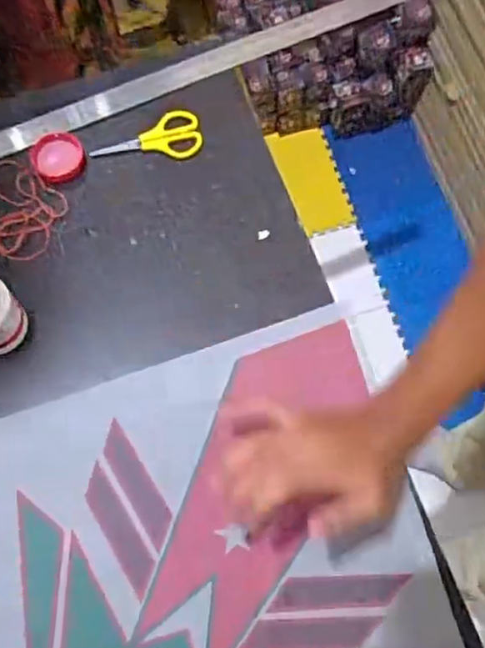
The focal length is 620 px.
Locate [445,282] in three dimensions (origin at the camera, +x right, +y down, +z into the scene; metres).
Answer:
(0.444, -0.088, 1.400)

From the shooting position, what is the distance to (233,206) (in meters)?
0.644

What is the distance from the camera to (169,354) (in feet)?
1.959

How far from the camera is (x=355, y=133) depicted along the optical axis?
1538 millimetres

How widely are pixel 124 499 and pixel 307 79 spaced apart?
44.91 inches

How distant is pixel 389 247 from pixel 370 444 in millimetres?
1032

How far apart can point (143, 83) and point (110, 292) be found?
243mm

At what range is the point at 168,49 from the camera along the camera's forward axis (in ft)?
4.891

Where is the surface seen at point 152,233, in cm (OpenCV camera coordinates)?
(-9.0, -8.9, 62.6)

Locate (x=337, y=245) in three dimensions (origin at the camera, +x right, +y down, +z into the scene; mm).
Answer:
(213, -175, 1448)

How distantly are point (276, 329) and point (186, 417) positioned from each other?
0.122 m

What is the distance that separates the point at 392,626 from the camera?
0.505 meters

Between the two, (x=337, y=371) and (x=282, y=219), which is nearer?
(x=337, y=371)

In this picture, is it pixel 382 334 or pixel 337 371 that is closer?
pixel 337 371

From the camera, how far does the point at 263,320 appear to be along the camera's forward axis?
612 mm

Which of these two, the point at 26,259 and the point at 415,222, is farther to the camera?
the point at 415,222

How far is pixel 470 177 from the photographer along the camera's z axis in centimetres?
135.5

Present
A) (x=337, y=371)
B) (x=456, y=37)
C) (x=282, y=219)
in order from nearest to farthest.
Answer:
(x=337, y=371) < (x=282, y=219) < (x=456, y=37)

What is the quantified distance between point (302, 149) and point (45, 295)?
1054 millimetres

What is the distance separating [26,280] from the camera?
2.004 ft

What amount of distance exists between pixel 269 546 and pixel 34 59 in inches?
48.38

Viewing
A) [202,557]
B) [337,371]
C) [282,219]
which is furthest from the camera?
[282,219]

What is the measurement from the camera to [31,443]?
1.778ft
